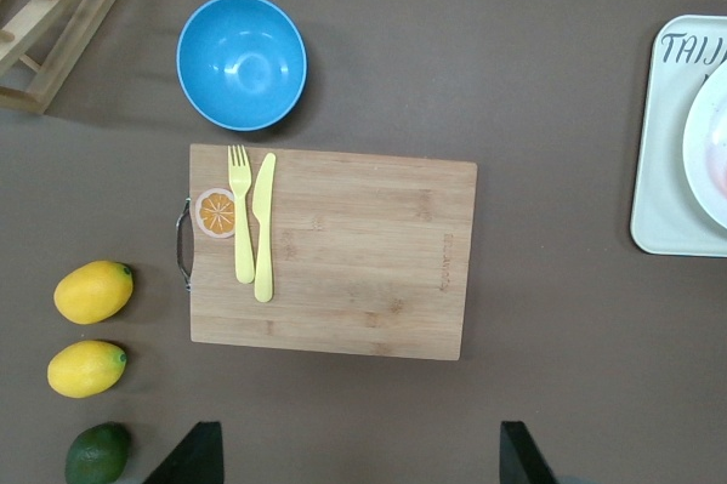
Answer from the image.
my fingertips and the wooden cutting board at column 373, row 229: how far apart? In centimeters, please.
39.0 cm
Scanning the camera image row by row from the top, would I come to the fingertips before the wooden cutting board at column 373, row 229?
no
